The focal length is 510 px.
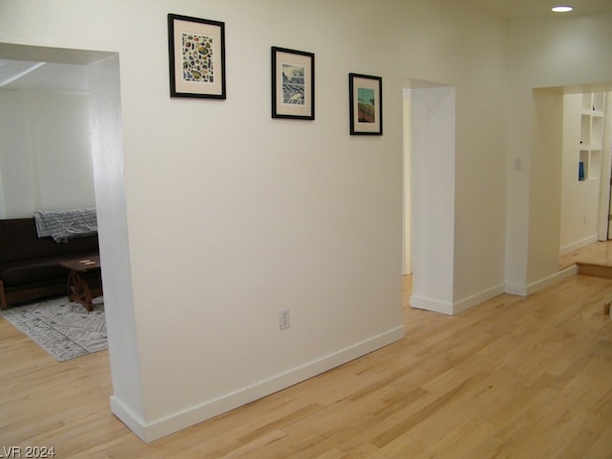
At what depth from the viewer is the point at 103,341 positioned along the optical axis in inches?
156

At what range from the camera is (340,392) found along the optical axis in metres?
2.95

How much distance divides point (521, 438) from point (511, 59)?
352cm

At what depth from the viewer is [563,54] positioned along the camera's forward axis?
443 centimetres

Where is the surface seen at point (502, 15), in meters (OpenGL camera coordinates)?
(1.72, 1.88, -4.42)

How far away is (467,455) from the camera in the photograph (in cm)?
229

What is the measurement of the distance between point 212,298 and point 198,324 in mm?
147

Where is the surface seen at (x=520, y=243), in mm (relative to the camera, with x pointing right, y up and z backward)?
(2046, -132, -4811)

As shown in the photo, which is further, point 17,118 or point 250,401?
point 17,118

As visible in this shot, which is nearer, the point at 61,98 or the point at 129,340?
the point at 129,340

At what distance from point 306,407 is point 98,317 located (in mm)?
2613

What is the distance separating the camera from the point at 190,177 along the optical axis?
8.14ft

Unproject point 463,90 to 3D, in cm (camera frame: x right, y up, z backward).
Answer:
(130, 115, -416)

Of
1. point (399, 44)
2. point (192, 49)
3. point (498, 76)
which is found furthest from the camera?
point (498, 76)

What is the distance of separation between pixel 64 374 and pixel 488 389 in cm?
270

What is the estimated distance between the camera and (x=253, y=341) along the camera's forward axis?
2.83 meters

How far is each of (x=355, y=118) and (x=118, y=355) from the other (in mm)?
1978

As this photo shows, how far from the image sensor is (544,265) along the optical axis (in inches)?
201

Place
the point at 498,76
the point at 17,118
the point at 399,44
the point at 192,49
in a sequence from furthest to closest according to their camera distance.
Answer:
1. the point at 17,118
2. the point at 498,76
3. the point at 399,44
4. the point at 192,49

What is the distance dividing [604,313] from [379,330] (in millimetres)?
2080

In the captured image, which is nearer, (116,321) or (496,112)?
(116,321)

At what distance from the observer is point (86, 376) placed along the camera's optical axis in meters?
3.32

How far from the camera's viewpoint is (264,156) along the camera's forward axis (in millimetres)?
2772
